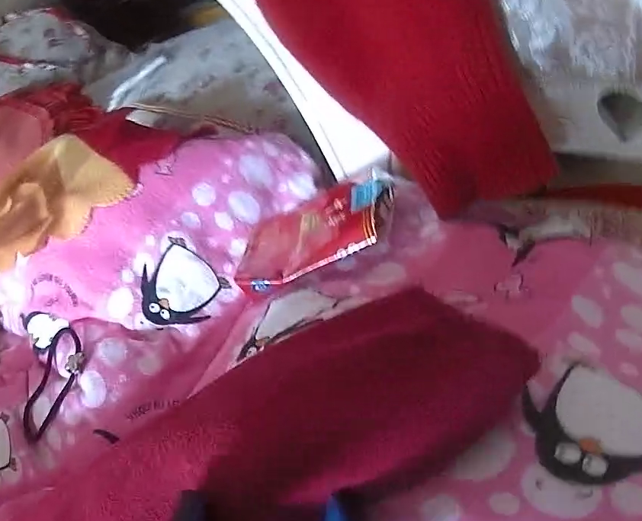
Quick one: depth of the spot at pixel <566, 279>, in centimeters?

17.3 cm

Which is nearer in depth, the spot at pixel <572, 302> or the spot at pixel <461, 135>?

the spot at pixel <572, 302>

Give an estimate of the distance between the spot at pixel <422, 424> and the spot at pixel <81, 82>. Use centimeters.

83.3 cm

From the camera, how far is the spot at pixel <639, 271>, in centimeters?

16.8 cm

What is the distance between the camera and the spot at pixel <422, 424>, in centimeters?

11.5 cm

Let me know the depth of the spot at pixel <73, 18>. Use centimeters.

74.7 cm

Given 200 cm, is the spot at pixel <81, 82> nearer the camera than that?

yes

